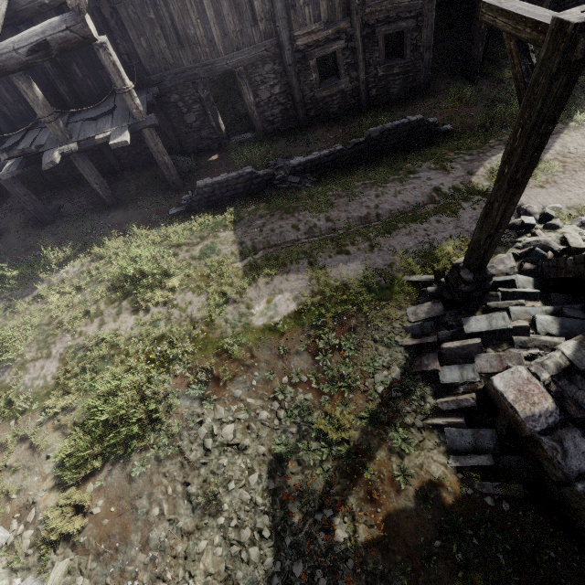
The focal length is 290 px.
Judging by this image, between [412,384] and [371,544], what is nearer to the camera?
[371,544]

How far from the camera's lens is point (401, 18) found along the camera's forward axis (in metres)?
9.80

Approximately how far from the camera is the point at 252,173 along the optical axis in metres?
9.12

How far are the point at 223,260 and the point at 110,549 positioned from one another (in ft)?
19.9

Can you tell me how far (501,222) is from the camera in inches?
173

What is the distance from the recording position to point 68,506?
16.8ft

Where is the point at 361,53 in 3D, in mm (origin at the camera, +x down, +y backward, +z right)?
(-8344, -10211, 2409)

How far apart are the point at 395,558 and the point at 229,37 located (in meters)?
13.4

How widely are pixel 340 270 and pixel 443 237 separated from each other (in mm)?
2717

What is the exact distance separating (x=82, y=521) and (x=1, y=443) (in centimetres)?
275

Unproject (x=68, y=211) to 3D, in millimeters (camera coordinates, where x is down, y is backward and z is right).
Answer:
(-2919, -10555, -8097)

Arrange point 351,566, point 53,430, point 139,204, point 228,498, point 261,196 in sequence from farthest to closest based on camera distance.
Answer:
1. point 139,204
2. point 261,196
3. point 53,430
4. point 228,498
5. point 351,566

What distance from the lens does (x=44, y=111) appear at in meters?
7.92

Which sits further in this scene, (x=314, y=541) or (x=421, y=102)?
(x=421, y=102)

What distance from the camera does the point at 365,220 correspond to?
26.6ft

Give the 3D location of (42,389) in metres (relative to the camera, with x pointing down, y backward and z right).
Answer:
(2.18, -6.55, -5.60)

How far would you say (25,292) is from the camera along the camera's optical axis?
825 cm

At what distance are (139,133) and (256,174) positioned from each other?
5282 mm

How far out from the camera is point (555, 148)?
848 cm

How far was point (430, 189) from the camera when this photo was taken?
8.38 m

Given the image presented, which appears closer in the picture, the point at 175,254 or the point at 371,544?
the point at 371,544

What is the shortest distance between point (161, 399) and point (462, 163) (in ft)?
33.7

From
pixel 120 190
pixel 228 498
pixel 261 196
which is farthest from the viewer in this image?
pixel 120 190
